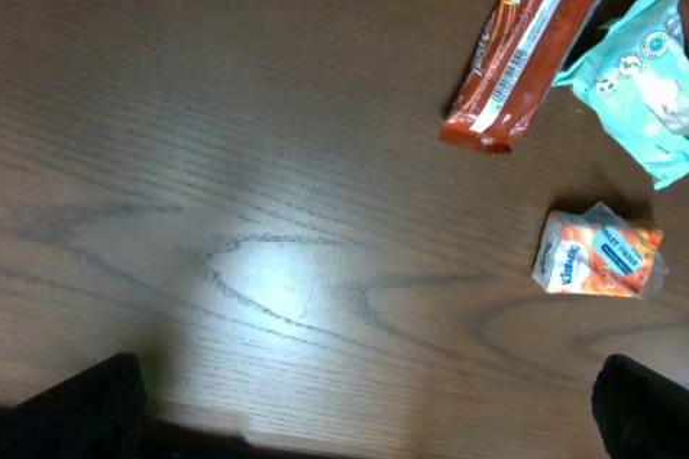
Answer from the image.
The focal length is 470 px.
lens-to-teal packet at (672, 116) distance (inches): 10.6
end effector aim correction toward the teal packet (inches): right 6.9, then up 0.2
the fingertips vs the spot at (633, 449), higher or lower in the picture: higher
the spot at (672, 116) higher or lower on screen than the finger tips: higher
